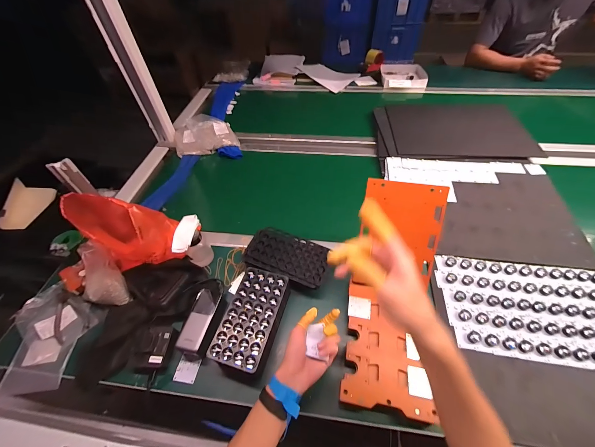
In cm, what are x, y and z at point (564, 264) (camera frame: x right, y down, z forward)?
(63.9, 9.9, 61.8)

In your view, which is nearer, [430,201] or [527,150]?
[430,201]

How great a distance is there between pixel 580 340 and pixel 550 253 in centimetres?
20.9

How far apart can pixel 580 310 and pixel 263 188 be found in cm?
94.5

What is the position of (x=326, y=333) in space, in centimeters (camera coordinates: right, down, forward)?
(5.2, 19.6, 45.9)

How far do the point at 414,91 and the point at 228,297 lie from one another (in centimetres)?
125.5

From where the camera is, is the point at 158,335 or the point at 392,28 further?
the point at 392,28

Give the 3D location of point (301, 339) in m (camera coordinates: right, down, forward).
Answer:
(0.006, 0.201, 0.447)

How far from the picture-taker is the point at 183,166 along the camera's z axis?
0.921 metres

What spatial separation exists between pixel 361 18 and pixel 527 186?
195.3cm

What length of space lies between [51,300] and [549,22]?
2220mm

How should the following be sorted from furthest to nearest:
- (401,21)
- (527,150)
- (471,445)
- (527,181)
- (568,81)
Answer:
(401,21) → (568,81) → (527,150) → (527,181) → (471,445)

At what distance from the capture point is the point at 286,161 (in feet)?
3.352

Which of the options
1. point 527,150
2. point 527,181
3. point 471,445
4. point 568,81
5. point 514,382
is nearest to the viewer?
point 471,445

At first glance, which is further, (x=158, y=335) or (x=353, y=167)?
(x=353, y=167)

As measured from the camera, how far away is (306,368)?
0.428m

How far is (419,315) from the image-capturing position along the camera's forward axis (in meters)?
0.292

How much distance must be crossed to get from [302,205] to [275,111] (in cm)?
54.4

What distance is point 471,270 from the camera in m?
0.624

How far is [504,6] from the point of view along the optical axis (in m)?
1.206

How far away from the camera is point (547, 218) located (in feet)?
2.326

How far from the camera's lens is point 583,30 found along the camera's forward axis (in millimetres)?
1205

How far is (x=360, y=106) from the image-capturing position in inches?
52.04
